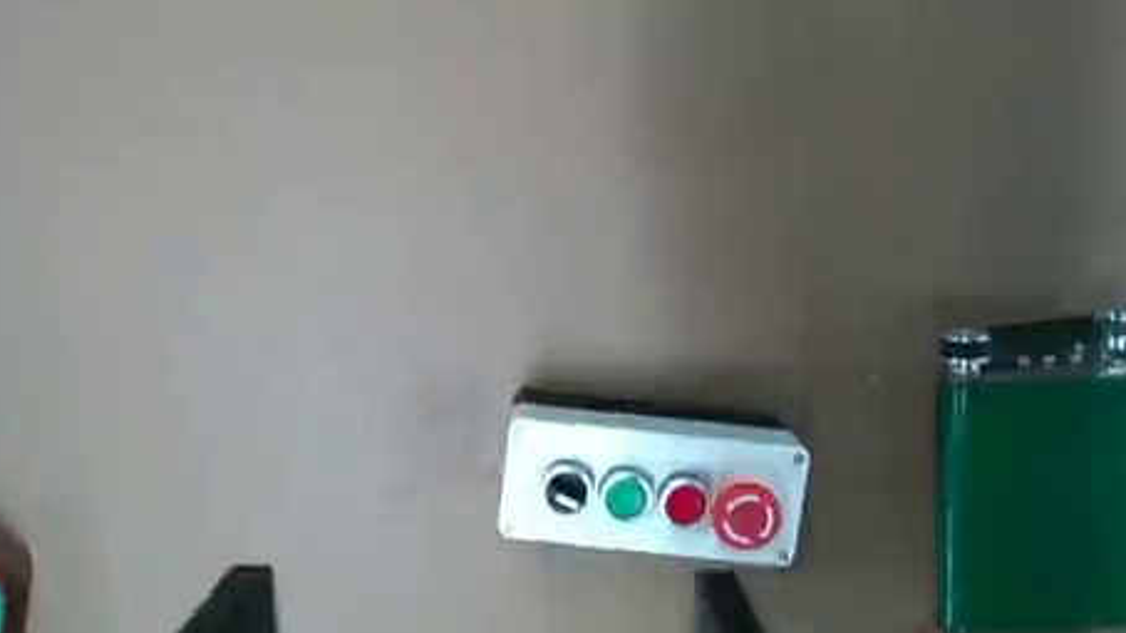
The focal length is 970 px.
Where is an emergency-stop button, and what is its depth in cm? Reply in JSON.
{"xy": [747, 512], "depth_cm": 52.6}
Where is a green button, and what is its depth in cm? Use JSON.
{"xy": [626, 497], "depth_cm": 53.5}
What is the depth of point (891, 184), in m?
0.584
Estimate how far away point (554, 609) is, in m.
0.627
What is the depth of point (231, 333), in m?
0.601
